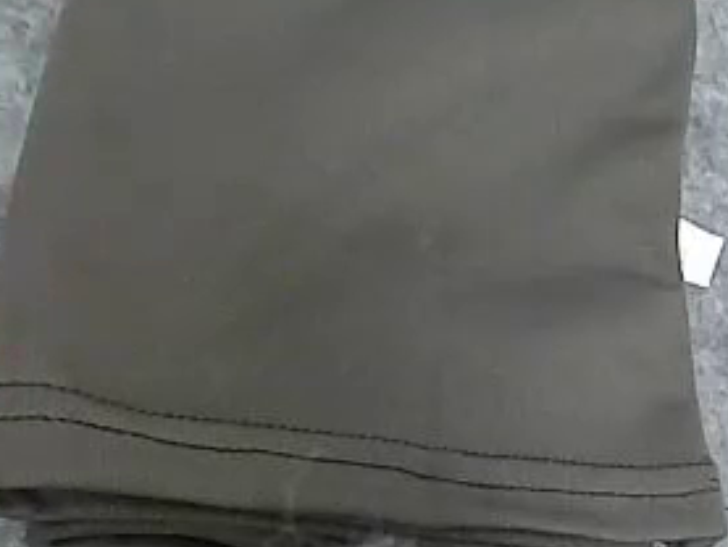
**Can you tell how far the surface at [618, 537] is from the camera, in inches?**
I'd say 9.4 in.

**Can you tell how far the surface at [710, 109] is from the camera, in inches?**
I'd say 13.9 in.

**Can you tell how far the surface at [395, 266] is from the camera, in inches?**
I'd say 10.1 in.

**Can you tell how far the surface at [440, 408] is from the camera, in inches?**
I'd say 9.6 in.

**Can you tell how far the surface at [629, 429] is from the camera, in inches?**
I'd say 10.0 in.

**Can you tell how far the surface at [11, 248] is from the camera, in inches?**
I'd say 8.9 in.

